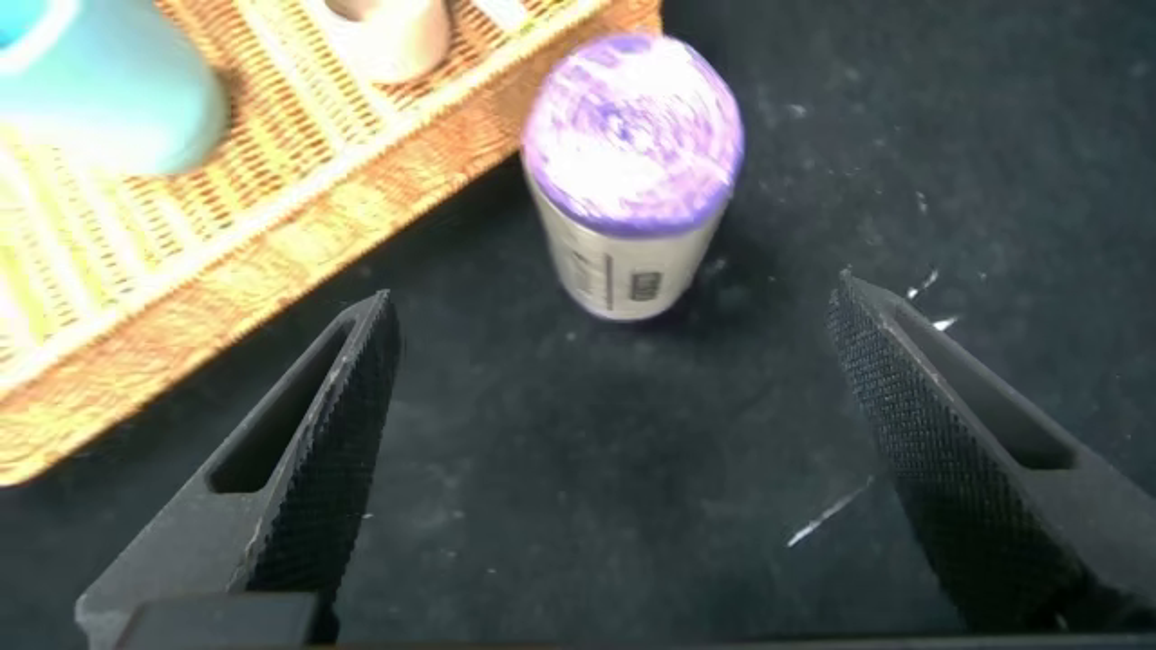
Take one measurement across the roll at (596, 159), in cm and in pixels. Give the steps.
Actual size ≈ 6.3 cm
Edges: (526, 126), (720, 218)
Apparent size = √((720 − 526)² + (218 − 126)²) = 215 px
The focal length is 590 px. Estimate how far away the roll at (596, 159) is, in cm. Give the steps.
Depth = focal length × actual size ÷ apparent size = 590 × 6.3 ÷ 215 = 17.3 cm
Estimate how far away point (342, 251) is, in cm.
27.0
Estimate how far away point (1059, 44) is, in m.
0.292
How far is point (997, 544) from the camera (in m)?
0.075
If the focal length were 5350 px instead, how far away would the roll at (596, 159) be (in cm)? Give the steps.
Depth = focal length × actual size ÷ apparent size = 5350 × 6.3 ÷ 215 = 156.8 cm
